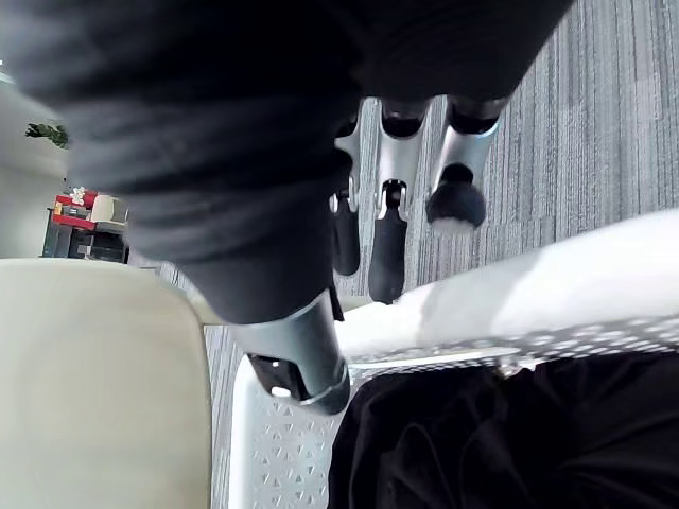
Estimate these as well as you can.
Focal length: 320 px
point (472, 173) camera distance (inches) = 4.8
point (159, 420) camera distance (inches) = 9.3
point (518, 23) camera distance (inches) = 2.4
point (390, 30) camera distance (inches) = 2.2
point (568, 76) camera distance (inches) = 22.9
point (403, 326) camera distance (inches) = 5.9
